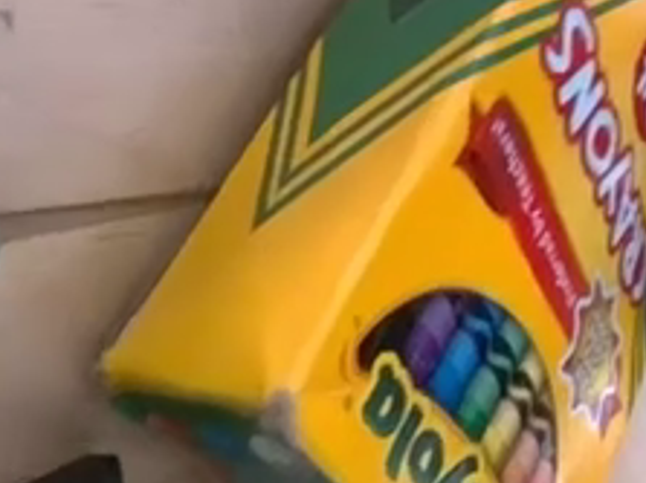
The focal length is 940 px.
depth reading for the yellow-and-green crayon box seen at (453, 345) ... 4.3 inches
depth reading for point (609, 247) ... 5.4 inches
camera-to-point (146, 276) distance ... 4.4 inches
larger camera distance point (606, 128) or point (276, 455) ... Point (606, 128)
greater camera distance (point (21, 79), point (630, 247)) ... Point (630, 247)
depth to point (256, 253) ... 4.0 inches
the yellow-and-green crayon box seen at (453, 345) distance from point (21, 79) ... 2.2 inches
